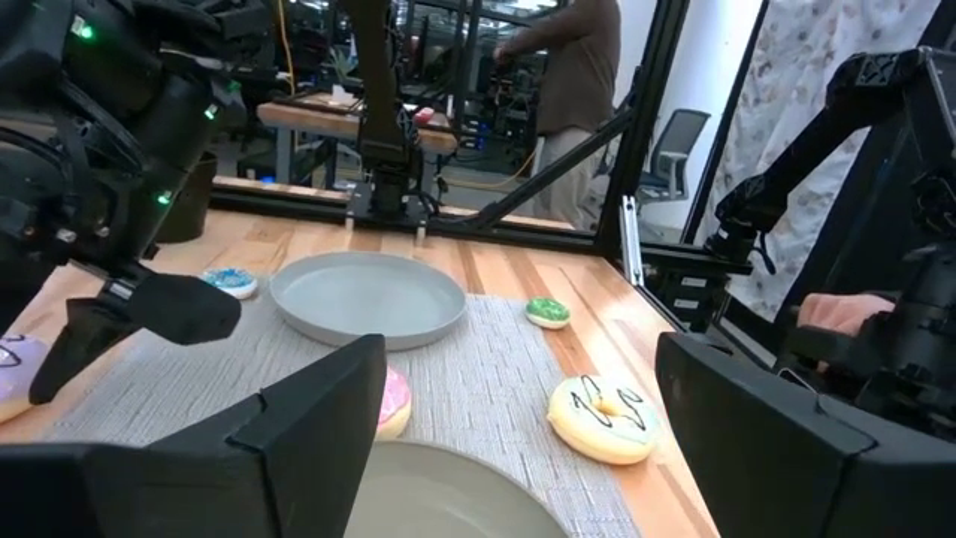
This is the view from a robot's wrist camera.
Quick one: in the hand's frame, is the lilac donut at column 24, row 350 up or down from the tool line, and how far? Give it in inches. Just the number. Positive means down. 3.8
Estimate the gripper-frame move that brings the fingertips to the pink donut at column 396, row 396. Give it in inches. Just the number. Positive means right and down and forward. (-2.7, 5.4, 7.4)
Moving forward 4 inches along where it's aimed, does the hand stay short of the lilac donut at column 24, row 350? yep
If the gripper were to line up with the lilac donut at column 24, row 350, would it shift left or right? left
